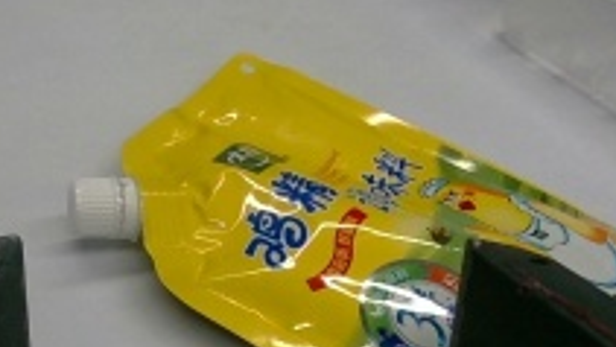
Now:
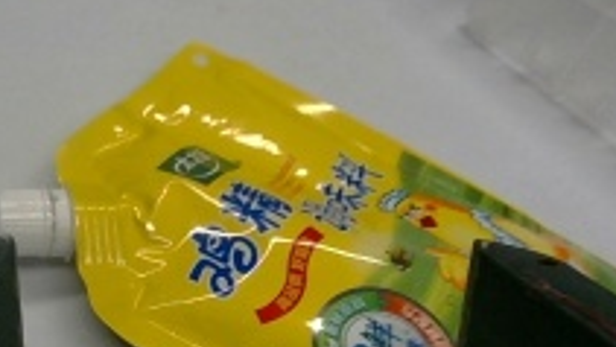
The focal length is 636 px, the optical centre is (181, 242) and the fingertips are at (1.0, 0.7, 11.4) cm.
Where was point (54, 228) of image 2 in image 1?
[123, 212]
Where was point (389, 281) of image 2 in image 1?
[430, 254]
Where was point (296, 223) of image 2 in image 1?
[341, 205]
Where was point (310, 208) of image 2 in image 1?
[355, 193]
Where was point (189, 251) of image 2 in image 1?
[244, 231]
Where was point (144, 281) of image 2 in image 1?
[204, 257]
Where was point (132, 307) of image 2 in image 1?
[195, 279]
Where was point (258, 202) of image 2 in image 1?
[305, 187]
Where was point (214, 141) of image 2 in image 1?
[263, 138]
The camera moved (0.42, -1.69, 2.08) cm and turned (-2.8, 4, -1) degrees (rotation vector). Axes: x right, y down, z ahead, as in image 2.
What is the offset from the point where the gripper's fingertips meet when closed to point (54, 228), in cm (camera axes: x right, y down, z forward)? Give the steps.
Same point in image 1: (123, 212)
Lens distortion: small
Without the rotation = (123, 212) rotated by (2.8, -4, 1) degrees = (78, 179)
Parallax in y = 179 − 228 = -49 px
Pixels from centre = 179 − 242 = -63 px
Depth = (focal length × move down − pixels from centre × move ahead) ÷ parallax = (636 × (-1.69) − (-63) × 2.08) ÷ (-49) = (-1074.84 − (-131.04)) ÷ (-49) = -943.8 ÷ (-49) = 19.3 cm
Right of the camera = (x − centre x) × depth ÷ focal length = (54 − 181) × 19.3 ÷ 636 = -3.9 cm
Down from the camera = (y − centre y) × depth ÷ focal length = (228 − 242) × 19.3 ÷ 636 = -0.4 cm
From the fingertips = (right, down, depth) − fingertips = (-3.9, -0.4, 19.3) − (1.0, 0.7, 11.4) = (-4.9, -1.1, 7.9) cm
Between the fingers? no
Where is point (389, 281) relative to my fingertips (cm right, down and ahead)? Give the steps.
Same point in image 1: (430, 254)
Lens distortion: small
Without the rotation = (430, 254) rotated by (2.8, -4, 1) degrees = (380, 227)
Parallax in y = 227 − 281 = -54 px
Pixels from centre = 227 − 242 = -15 px
Depth = (focal length × move down − pixels from centre × move ahead) ÷ parallax = (636 × (-1.69) − (-15) × 2.08) ÷ (-54) = (-1074.84 − (-31.2)) ÷ (-54) = -1043.64 ÷ (-54) = 19.3 cm
Right of the camera = (x − centre x) × depth ÷ focal length = (389 − 181) × 19.3 ÷ 636 = 6.3 cm
Down from the camera = (y − centre y) × depth ÷ focal length = (281 − 242) × 19.3 ÷ 636 = 1.2 cm
From the fingertips = (right, down, depth) − fingertips = (6.3, 1.2, 19.3) − (1.0, 0.7, 11.4) = (5.3, 0.5, 7.9) cm
Between the fingers? no
